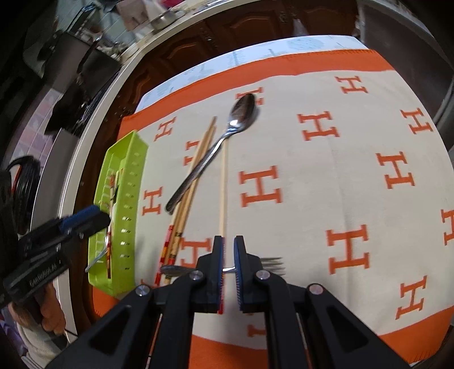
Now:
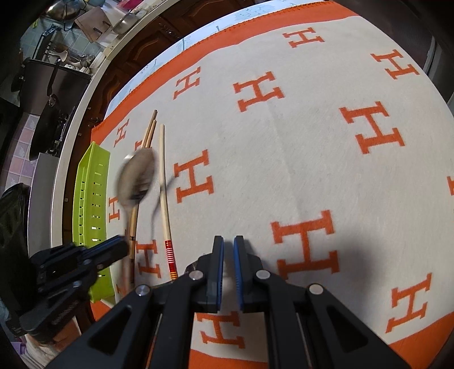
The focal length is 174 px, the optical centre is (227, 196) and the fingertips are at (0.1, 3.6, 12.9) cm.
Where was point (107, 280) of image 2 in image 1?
[130, 274]
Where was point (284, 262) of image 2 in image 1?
[333, 259]
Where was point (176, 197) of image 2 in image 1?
[241, 201]
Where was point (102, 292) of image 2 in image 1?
[124, 287]
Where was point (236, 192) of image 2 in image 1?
[300, 204]
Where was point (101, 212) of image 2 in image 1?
[134, 203]
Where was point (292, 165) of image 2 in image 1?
[343, 189]
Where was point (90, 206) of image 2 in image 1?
[124, 195]
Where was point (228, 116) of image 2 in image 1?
[294, 141]
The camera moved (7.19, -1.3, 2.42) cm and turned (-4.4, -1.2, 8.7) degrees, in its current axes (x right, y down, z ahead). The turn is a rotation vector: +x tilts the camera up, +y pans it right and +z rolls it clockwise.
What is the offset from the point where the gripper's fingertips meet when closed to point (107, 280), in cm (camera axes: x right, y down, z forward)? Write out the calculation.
Match in image 1: (130, 274)
Lens distortion: too large to triangulate
Depth ≈ 21.7 cm
Right of the camera ≈ -20.5 cm
Down from the camera ≈ 14.4 cm
Offset = (right, down, depth) − fingertips = (-20.5, 14.4, 21.7) − (0.1, 3.6, 12.9) = (-20.6, 10.8, 8.8) cm
Would closing now pinch that exact spot? no
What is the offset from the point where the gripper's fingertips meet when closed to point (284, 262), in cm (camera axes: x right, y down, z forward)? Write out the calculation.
Match in image 1: (333, 259)
Lens distortion: too large to triangulate
Depth ≈ 11.4 cm
Right of the camera ≈ 4.1 cm
Down from the camera ≈ 4.7 cm
Offset = (right, down, depth) − fingertips = (4.1, 4.7, 11.4) − (0.1, 3.6, 12.9) = (4.0, 1.1, -1.5) cm
Would closing now pinch that exact spot? maybe
